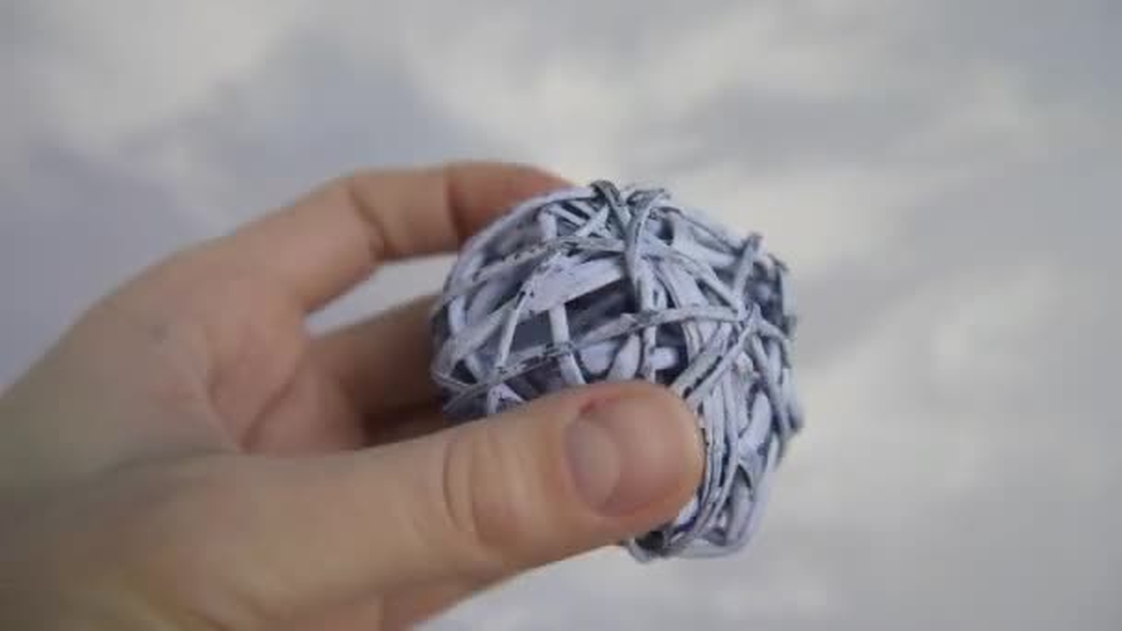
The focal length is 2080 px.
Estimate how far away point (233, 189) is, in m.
0.447
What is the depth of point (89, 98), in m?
0.445
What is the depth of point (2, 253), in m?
0.446
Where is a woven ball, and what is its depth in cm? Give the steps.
Pixel: (632, 327)
Edge pixels: (473, 238), (790, 434)
Span in pixels = √((790 - 473)² + (434 - 238)²) = 373 px
True span ≈ 5.5 cm
Distance from the camera = focal length · true span / span in pixels = 2080 · 5.5 / 373 = 30.7 cm
